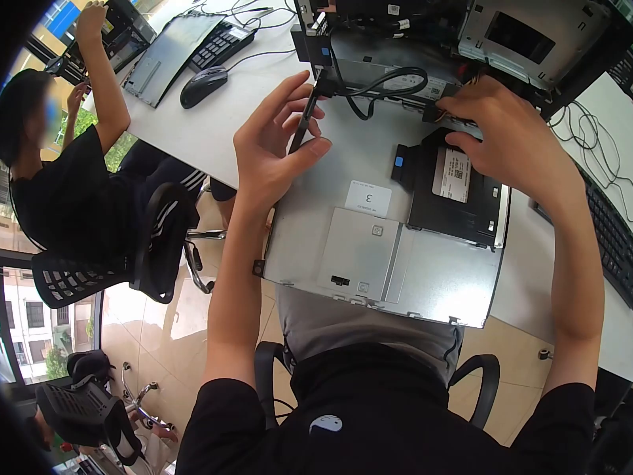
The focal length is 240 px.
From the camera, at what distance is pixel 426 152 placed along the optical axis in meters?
0.25

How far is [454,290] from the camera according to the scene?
25.1cm

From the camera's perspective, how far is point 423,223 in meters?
0.24

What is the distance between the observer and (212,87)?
351mm

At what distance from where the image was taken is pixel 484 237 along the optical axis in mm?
229

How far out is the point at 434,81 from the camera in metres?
0.22

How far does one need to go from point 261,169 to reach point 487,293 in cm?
29.8

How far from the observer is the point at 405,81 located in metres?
0.24

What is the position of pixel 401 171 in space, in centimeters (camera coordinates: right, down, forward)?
(9.7, -7.6, 26.1)

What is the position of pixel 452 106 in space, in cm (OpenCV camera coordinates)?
(12.7, -12.8, 18.1)

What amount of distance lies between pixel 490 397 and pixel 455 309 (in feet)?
1.22

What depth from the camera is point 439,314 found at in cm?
25.2

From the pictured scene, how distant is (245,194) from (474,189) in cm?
25.9

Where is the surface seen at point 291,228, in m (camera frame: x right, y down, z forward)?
(-0.031, -0.011, 0.293)

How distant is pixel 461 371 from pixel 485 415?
174mm

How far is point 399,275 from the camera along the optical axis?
0.26 m
